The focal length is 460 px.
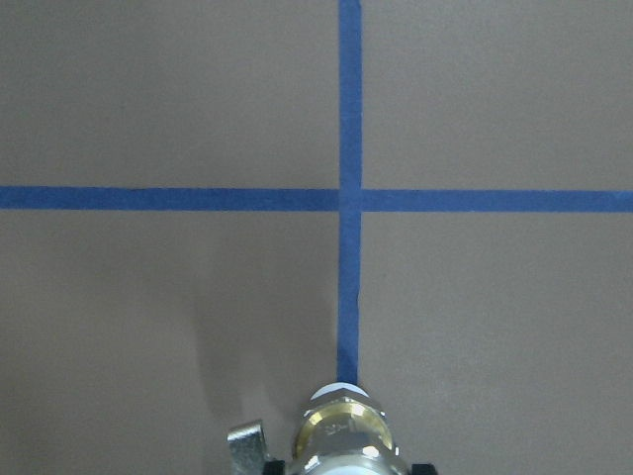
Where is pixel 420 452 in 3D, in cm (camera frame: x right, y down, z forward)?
(5.1, 10.4, 22.3)

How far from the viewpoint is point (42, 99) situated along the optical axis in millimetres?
197

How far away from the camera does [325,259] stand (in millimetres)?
210

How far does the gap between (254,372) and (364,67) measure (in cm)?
14.7

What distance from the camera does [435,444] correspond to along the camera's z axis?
8.78 inches

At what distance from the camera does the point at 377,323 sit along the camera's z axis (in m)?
0.215

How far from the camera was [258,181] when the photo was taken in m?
0.204

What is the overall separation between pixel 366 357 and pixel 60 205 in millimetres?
154

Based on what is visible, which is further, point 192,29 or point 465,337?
point 465,337

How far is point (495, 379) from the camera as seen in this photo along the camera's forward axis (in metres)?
0.220

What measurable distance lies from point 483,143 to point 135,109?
0.154 meters

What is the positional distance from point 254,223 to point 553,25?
15.8cm

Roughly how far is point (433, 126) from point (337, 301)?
9.0 centimetres

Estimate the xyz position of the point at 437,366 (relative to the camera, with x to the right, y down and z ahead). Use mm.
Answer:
(58, 60, 218)

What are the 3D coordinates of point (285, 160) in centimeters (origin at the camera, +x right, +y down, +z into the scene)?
(-1.4, -3.5, 20.4)

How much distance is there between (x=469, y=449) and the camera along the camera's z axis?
22.4cm

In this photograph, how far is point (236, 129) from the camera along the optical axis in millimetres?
201

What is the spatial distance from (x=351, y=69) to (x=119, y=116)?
10.3cm

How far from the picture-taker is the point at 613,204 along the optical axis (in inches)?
8.32
